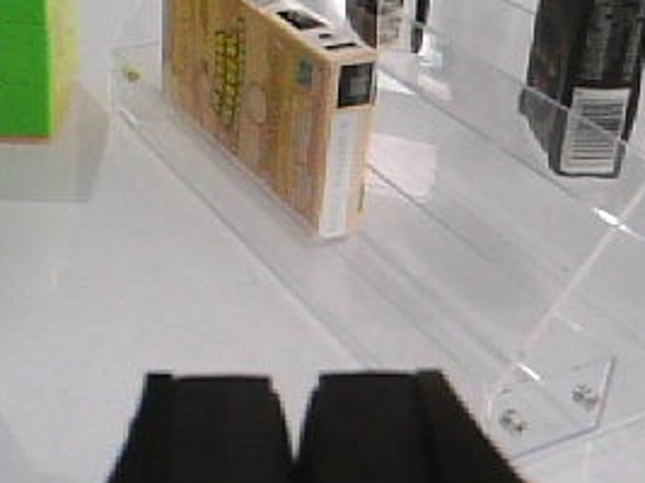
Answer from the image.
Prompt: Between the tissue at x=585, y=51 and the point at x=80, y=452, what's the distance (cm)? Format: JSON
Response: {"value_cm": 20.6}

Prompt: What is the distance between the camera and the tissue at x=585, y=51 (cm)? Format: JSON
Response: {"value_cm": 38.3}

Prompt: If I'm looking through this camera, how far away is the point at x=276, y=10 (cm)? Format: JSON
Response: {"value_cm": 49.7}

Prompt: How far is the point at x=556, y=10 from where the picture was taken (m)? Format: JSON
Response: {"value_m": 0.401}

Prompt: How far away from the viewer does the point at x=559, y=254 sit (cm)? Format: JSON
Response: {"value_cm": 51.4}

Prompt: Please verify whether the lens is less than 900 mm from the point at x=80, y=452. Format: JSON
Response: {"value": true}

